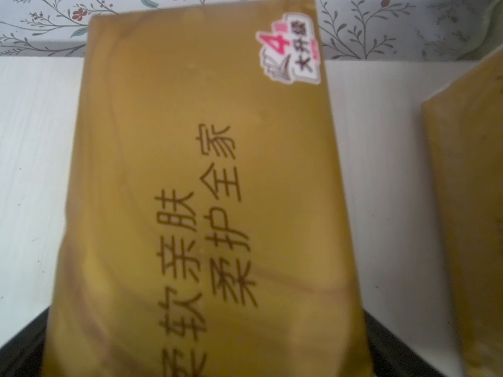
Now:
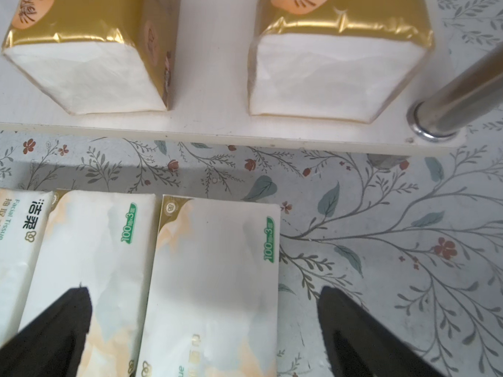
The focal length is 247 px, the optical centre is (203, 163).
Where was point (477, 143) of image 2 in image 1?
out of view
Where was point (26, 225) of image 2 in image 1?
out of view
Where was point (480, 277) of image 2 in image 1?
out of view
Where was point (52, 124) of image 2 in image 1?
out of view
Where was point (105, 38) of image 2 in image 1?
out of view
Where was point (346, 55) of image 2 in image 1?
out of view
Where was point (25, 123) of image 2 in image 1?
out of view
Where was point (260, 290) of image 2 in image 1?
out of view
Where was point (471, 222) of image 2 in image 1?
out of view
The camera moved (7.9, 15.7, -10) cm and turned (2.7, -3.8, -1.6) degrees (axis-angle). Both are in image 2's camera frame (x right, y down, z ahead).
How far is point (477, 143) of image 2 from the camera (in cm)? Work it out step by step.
In image 1: out of view, so can't triangulate
Estimated depth ≈ 22.2 cm
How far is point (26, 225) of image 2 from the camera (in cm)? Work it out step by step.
In image 1: out of view, so can't triangulate
Estimated depth ≈ 19.6 cm
